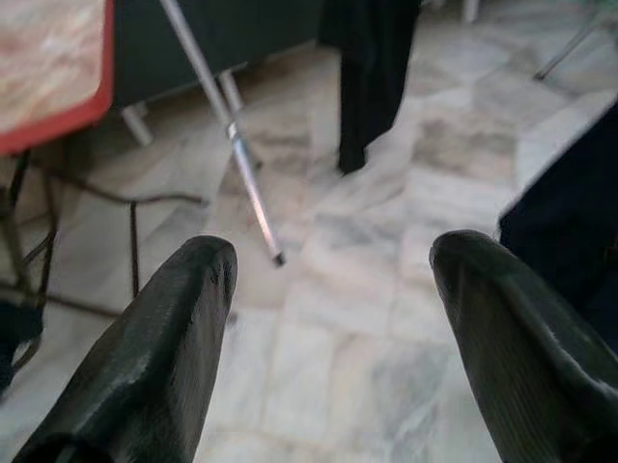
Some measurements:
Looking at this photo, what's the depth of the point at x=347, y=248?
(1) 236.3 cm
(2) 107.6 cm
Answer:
(2) 107.6 cm
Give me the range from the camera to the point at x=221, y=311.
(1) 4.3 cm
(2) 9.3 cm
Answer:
(2) 9.3 cm
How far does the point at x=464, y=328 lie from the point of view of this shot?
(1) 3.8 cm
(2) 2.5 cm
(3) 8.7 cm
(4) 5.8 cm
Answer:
(3) 8.7 cm
